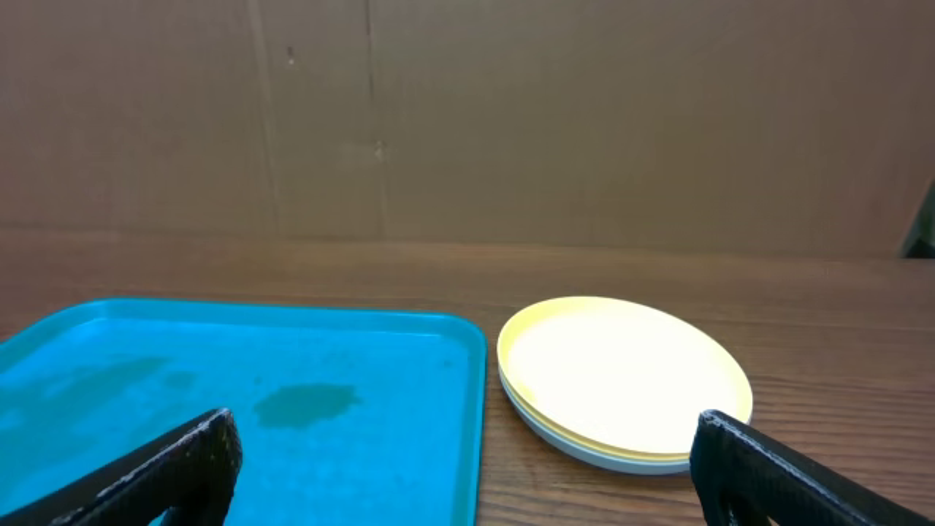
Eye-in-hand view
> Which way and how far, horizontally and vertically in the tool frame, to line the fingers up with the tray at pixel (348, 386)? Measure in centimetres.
left 9.2 and down 17.5
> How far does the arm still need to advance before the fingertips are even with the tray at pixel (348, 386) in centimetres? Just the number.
22.7
